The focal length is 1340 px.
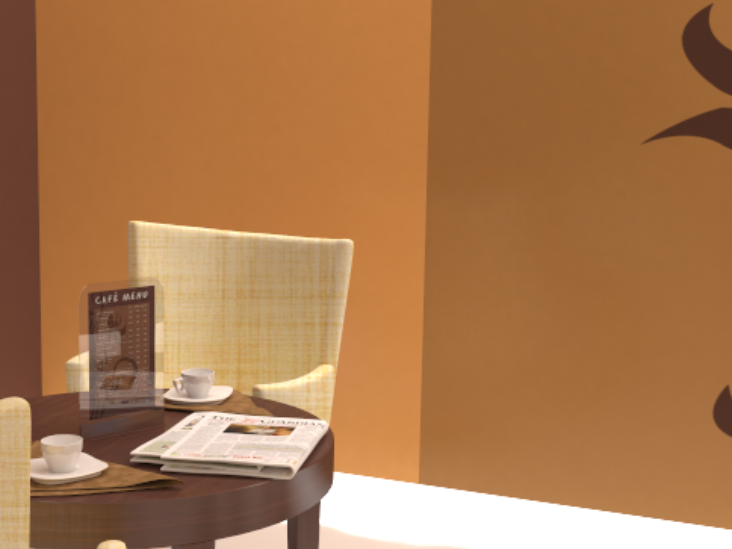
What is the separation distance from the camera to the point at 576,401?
13.9ft

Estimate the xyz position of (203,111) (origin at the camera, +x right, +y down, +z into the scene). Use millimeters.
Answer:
(-553, -559, 4649)

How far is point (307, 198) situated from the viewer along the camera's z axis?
4528 millimetres

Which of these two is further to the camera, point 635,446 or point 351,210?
point 351,210

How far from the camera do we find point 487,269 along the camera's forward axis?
429cm

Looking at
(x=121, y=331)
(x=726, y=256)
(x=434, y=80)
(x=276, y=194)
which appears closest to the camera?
(x=121, y=331)

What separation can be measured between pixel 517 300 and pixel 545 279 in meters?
0.12

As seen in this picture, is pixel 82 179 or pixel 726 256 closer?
pixel 726 256

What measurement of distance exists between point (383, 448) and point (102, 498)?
2073 millimetres

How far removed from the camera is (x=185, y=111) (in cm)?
468

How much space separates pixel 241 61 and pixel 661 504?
2.01m

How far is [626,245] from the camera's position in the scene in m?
4.09

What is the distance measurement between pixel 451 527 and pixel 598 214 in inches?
44.7

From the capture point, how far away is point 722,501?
13.4ft

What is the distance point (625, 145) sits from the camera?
4.05m

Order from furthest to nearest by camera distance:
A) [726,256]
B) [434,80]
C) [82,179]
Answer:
[82,179] → [434,80] → [726,256]

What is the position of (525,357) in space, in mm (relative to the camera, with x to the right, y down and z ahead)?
(512, 267, 4277)

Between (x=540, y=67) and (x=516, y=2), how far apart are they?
215 millimetres

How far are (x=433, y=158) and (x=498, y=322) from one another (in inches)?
22.5

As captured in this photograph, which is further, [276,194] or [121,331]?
[276,194]

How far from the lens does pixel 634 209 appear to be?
4061 millimetres

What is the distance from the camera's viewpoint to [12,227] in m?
4.87

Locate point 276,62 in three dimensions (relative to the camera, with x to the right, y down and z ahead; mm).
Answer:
(-297, -706, 4509)
